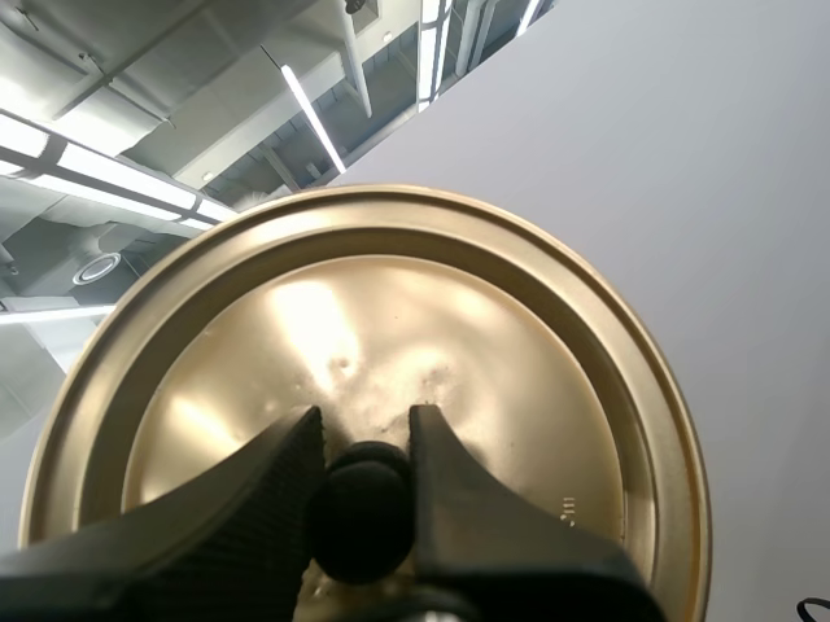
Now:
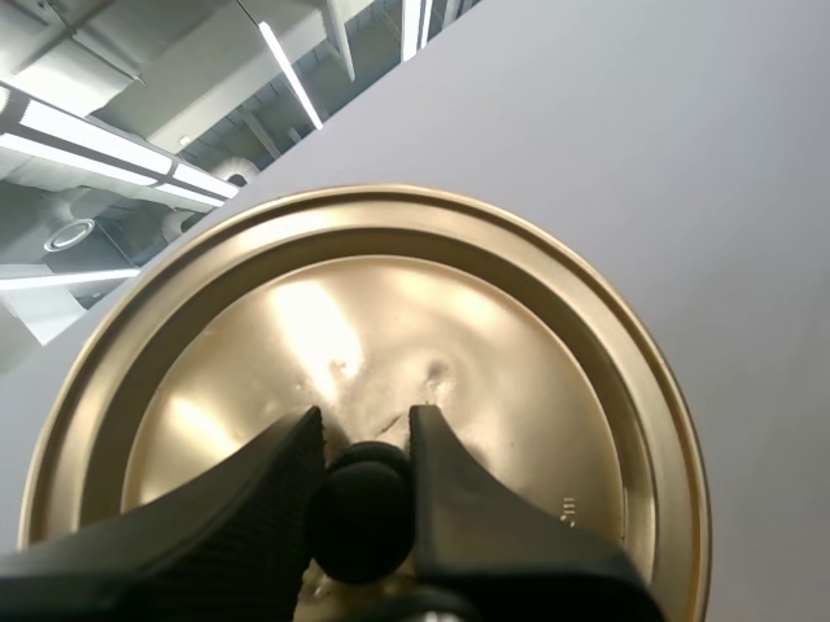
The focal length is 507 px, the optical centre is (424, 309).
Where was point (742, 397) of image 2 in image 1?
[761, 426]
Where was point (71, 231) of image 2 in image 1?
[99, 264]
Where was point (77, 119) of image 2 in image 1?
[108, 159]
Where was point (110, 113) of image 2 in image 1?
[139, 153]
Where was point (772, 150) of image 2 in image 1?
[780, 185]
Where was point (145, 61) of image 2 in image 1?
[174, 104]
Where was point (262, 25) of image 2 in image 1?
[284, 67]
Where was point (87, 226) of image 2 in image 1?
[114, 259]
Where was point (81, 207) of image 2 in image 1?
[108, 242]
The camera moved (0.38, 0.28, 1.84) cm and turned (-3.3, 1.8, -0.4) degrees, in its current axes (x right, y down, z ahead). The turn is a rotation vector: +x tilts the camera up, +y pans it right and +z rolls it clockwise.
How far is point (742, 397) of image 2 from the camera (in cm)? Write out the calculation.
In image 1: (761, 426)
Lens distortion: small
With the camera's turn undone = (761, 426) rotated by (3.3, -1.8, 0.4) degrees = (734, 396)
Shift in x = 734 - 742 = -8 px, too small to triangulate
Depth: about 50.8 cm
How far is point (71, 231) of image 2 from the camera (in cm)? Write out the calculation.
In image 1: (99, 264)
Lens distortion: small
With the camera's turn undone = (99, 264) rotated by (3.3, -1.8, 0.4) degrees = (74, 231)
Shift in x = 74 - 71 = 3 px, too small to triangulate
Depth: about 305.8 cm
